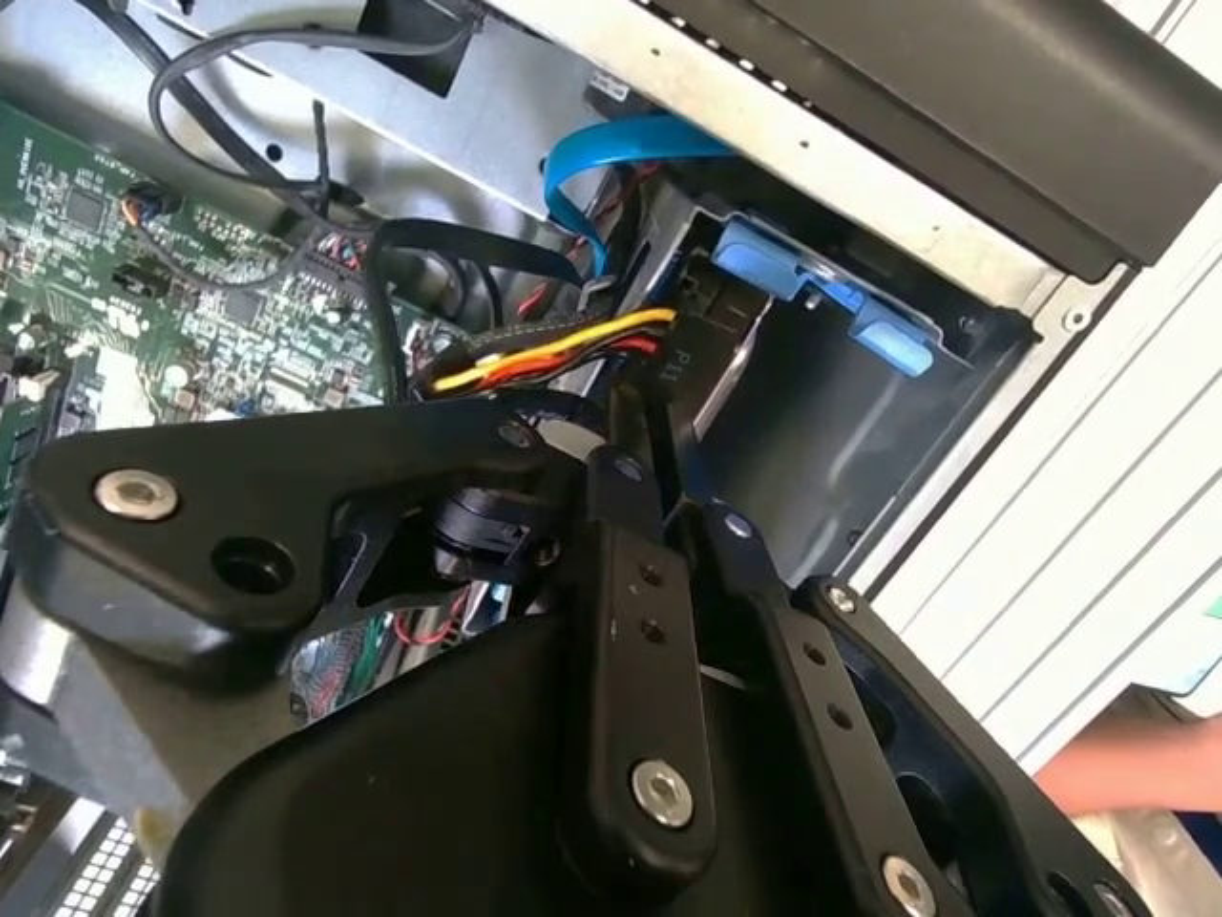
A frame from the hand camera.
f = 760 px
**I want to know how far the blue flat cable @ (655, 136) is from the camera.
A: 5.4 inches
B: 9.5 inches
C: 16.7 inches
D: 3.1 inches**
A: 5.4 inches

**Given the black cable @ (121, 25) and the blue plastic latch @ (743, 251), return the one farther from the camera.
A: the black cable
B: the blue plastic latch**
A: the black cable

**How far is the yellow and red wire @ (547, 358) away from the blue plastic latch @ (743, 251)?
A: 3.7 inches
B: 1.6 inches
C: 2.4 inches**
B: 1.6 inches

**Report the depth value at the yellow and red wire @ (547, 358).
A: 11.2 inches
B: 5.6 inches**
B: 5.6 inches

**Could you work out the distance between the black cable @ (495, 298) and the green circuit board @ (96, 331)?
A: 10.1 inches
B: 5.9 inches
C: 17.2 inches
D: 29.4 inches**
B: 5.9 inches

